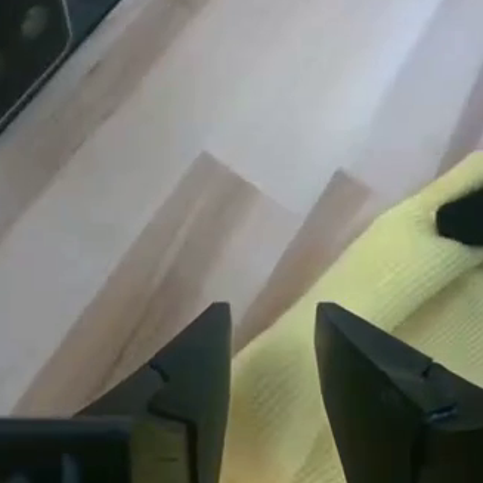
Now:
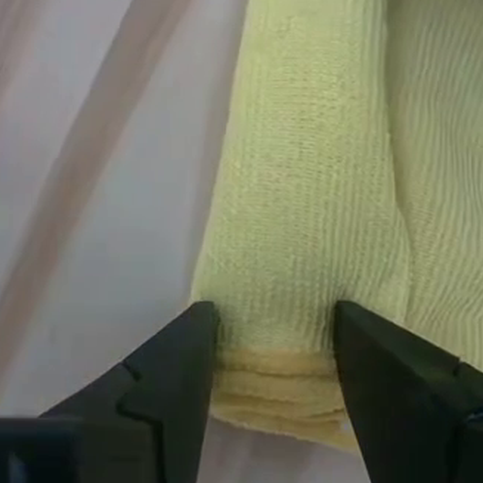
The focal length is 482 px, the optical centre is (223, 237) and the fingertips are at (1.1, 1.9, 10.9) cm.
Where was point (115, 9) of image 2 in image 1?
[292, 224]
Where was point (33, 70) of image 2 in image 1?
[230, 264]
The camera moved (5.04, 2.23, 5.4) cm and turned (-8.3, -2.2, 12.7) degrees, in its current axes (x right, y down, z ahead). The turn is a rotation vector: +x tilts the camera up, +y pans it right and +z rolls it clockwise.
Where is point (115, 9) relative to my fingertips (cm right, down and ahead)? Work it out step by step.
Same point in image 1: (292, 224)
Lens distortion: small
With the camera's turn undone = (292, 224) rotated by (8.3, 2.2, -12.7) degrees = (300, 136)
Disparity in x = 300 - 115 = 185 px
Pixels from centre = 300 - 223 = 77 px
Depth = (focal length * move right - pixels from centre * move ahead) / disparity = (482 * 5.04 - 77 * 5.4) / 185 = (2429.28 - 415.8) / 185 = 2013.48 / 185 = 10.9 cm
Right of the camera = (x - centre x) * depth / focal length = (115 - 223) * 10.9 / 482 = -2.4 cm
Down from the camera = (y - centre y) * depth / focal length = (9 - 237) * 10.9 / 482 = -5.2 cm
Offset = (right, down, depth) - fingertips = (-2.4, -5.2, 10.9) - (1.1, 1.9, 10.9) = (-3.5, -7.1, 0.0) cm
Between the fingers? no
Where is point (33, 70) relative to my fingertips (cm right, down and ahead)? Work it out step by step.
Same point in image 1: (230, 264)
Lens distortion: small
With the camera's turn undone = (230, 264) rotated by (8.3, 2.2, -12.7) degrees = (247, 190)
Disparity in x = 247 - 33 = 214 px
Pixels from centre = 247 - 223 = 24 px
Depth = (focal length * move right - pixels from centre * move ahead) / disparity = (482 * 5.04 - 24 * 5.4) / 214 = (2429.28 - 129.6) / 214 = 2299.68 / 214 = 10.7 cm
Right of the camera = (x - centre x) * depth / focal length = (33 - 223) * 10.7 / 482 = -4.2 cm
Down from the camera = (y - centre y) * depth / focal length = (70 - 237) * 10.7 / 482 = -3.7 cm
Offset = (right, down, depth) - fingertips = (-4.2, -3.7, 10.7) - (1.1, 1.9, 10.9) = (-5.3, -5.6, -0.2) cm
Between the fingers? no
